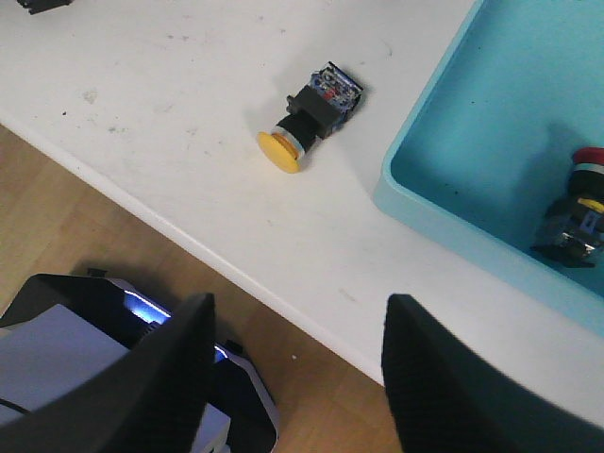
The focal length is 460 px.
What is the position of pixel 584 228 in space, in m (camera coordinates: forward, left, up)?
(0.300, -0.182, -0.008)

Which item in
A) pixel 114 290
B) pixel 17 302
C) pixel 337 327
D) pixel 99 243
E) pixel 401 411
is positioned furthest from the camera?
pixel 99 243

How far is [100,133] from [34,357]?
1.597 ft

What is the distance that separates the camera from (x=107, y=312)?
0.88 meters

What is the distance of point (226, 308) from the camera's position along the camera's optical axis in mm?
1086

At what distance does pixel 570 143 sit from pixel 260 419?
2.475 ft

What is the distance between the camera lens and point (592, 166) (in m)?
0.31

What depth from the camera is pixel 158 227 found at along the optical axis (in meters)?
0.34

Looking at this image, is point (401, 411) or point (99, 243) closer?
point (401, 411)

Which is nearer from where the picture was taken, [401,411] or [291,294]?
[401,411]

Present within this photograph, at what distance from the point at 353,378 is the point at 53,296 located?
0.66 metres

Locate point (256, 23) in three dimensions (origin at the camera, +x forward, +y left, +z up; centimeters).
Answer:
(35.8, 3.3, 14.7)

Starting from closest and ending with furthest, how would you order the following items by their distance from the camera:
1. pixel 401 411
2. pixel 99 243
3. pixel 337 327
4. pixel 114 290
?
1. pixel 401 411
2. pixel 337 327
3. pixel 114 290
4. pixel 99 243

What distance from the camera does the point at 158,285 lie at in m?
1.05

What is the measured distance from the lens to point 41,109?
0.34m

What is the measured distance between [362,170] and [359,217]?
0.04 m

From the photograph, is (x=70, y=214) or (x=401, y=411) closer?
(x=401, y=411)

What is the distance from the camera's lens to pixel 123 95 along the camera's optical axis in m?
0.35

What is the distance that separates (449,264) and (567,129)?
133 mm

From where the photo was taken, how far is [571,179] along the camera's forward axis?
0.32 m

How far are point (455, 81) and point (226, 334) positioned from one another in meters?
0.87

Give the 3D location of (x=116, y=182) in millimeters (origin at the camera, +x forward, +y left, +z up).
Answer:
(338, 132, 24)

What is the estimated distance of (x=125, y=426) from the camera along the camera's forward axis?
0.200ft
